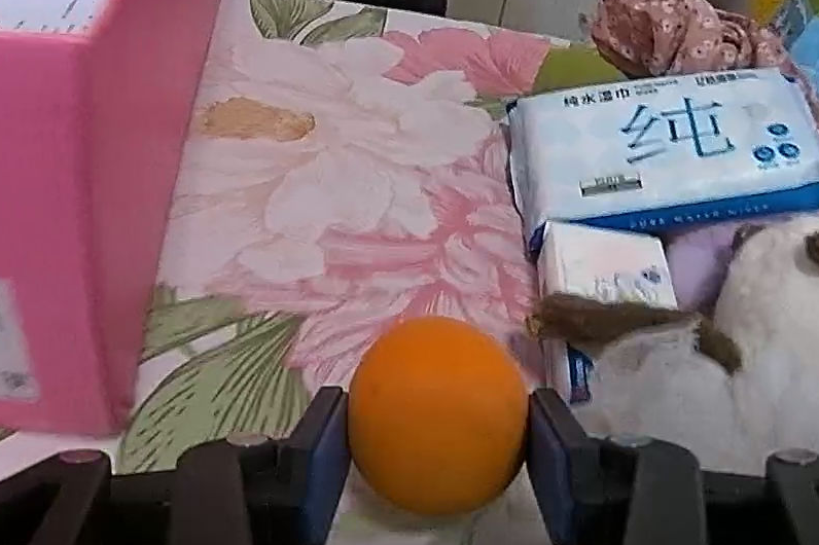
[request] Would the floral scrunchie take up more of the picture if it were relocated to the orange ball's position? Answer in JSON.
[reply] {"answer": "yes"}
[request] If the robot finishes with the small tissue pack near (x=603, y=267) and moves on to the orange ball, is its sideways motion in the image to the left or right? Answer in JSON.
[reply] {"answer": "left"}
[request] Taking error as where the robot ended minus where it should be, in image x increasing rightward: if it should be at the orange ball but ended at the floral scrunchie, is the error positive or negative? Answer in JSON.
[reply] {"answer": "positive"}
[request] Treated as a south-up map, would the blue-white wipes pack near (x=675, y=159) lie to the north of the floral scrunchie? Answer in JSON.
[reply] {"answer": "yes"}
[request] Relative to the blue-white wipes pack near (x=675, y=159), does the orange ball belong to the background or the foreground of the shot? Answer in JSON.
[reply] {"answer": "the foreground"}
